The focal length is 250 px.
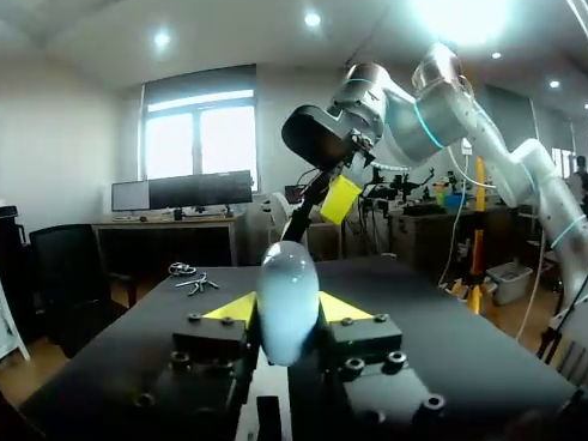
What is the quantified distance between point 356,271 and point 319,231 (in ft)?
6.042

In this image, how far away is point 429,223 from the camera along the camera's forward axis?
1.441 m

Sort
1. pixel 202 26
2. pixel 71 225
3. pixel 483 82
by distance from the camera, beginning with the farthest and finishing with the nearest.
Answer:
pixel 483 82
pixel 202 26
pixel 71 225

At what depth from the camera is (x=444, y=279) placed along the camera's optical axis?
1.469 meters

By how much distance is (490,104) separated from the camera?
2.538 m

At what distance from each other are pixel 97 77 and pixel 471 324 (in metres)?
3.606

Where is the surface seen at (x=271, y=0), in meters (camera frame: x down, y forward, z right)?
(-1.837, 1.514, -0.178)

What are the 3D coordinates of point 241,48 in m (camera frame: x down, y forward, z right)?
(-1.841, 2.215, -0.563)

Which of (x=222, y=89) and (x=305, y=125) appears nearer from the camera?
(x=305, y=125)

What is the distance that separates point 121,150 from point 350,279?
10.837 feet

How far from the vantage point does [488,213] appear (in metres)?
1.496

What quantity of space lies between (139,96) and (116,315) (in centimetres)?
289.5

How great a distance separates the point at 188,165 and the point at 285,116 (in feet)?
4.306

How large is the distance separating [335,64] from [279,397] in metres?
3.286

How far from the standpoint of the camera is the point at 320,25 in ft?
6.285

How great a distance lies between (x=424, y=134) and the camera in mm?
360

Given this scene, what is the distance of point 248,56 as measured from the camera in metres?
2.397

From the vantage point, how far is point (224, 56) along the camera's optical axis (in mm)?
2334

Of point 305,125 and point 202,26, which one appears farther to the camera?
point 202,26

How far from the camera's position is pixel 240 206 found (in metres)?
2.690

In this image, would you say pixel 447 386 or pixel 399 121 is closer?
pixel 447 386

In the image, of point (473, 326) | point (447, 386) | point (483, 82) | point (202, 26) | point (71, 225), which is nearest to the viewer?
point (447, 386)

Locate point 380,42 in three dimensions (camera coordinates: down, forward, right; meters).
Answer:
(-1.938, 2.159, 0.981)
